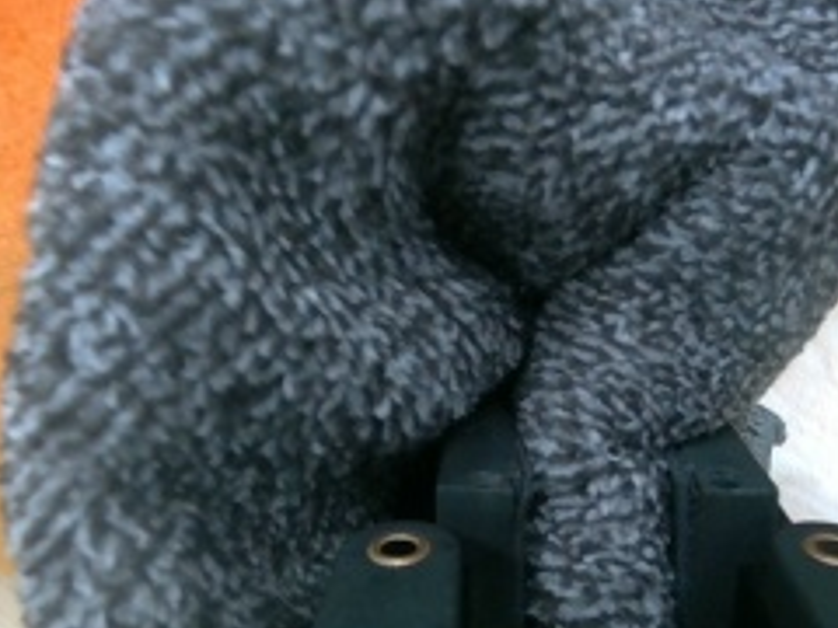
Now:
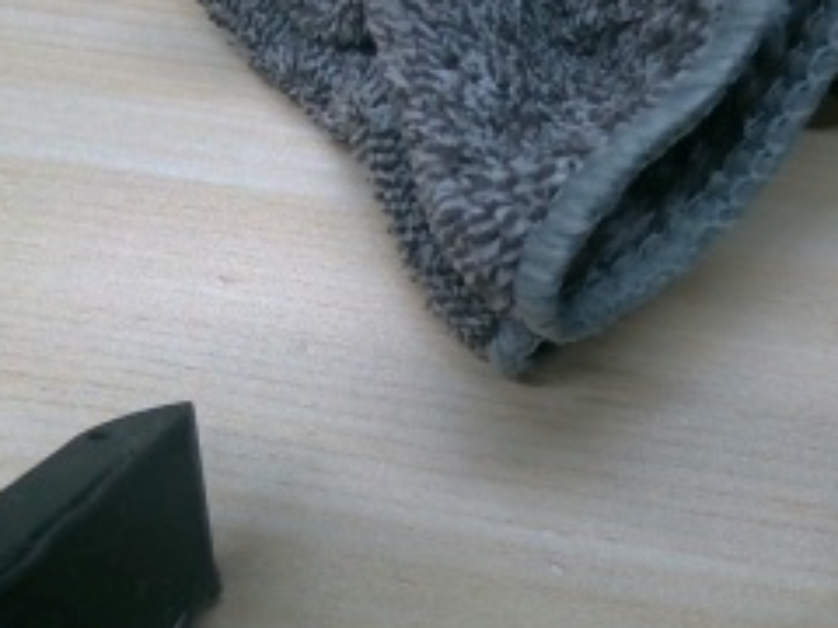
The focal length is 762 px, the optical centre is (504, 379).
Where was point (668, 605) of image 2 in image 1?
out of view
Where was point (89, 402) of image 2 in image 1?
out of view
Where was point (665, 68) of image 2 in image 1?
moved
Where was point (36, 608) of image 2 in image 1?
on the gripper
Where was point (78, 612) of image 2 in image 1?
on the gripper
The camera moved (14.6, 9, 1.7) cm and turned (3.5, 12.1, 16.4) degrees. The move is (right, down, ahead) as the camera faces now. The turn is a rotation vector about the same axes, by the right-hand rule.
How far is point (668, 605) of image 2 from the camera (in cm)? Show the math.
Match in image 1: out of view, so can't triangulate
Estimated depth ≈ 9.4 cm
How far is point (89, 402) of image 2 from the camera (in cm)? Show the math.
Match in image 1: out of view, so can't triangulate
Estimated depth ≈ 10.7 cm
